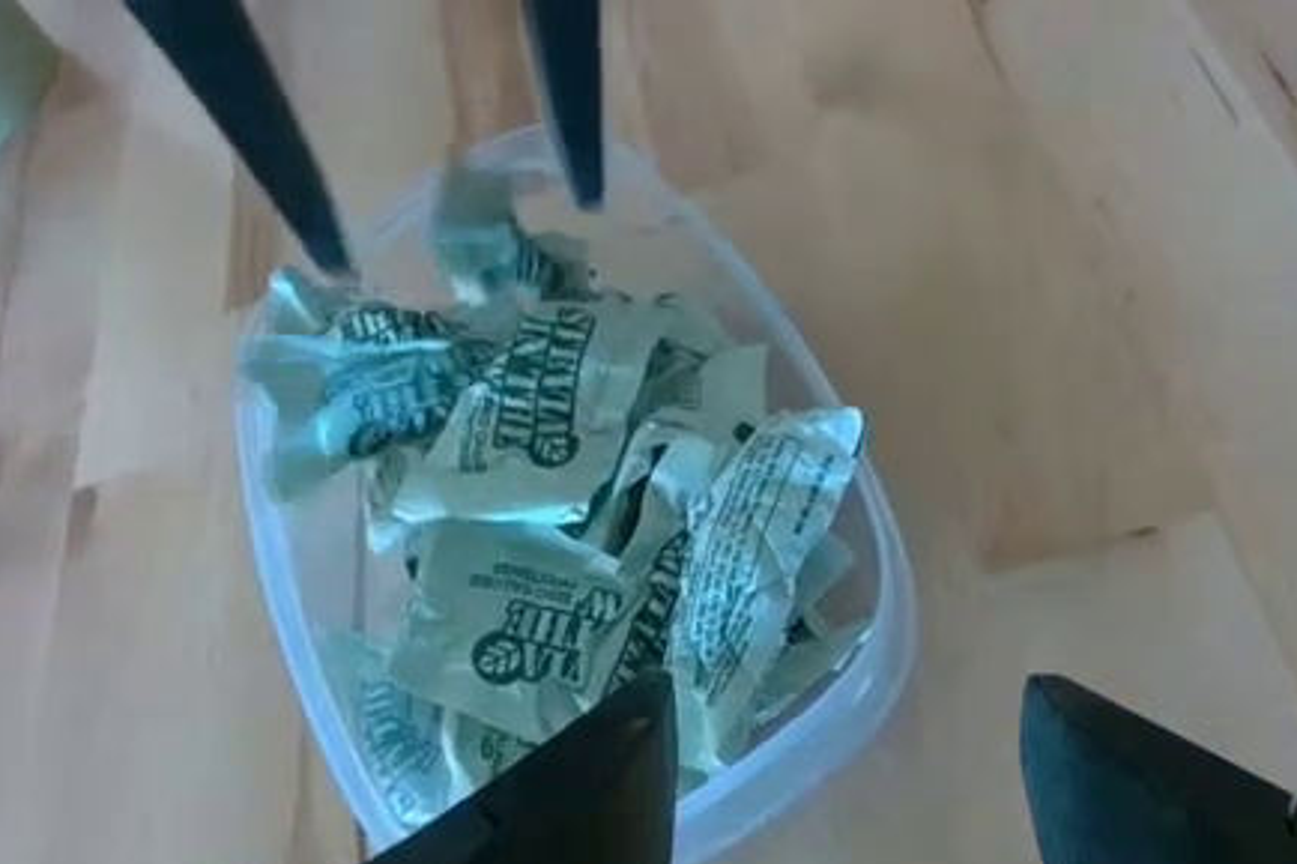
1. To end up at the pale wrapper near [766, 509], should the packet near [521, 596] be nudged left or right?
right
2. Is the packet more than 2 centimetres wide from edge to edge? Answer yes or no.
Yes.
